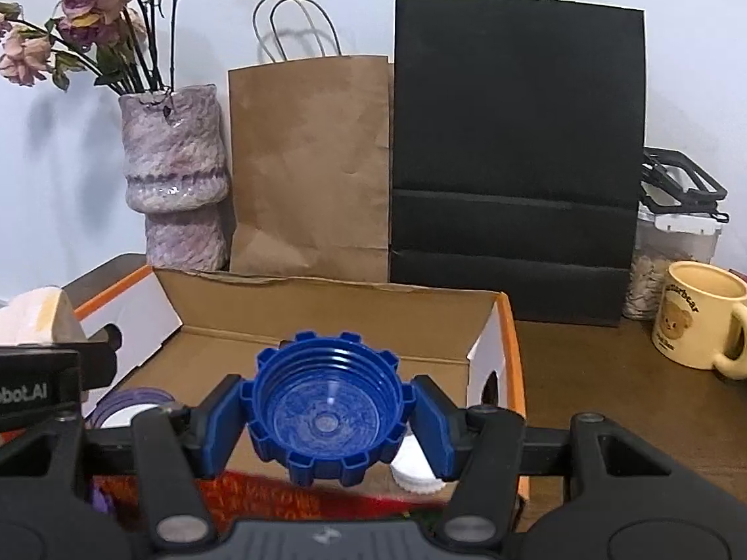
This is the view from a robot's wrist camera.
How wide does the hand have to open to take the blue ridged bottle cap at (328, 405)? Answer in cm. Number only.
4.6
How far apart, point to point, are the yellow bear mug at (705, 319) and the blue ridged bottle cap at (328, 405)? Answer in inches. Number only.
15.6
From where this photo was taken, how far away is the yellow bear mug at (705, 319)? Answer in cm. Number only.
34.4
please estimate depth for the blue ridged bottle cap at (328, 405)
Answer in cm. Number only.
14.1
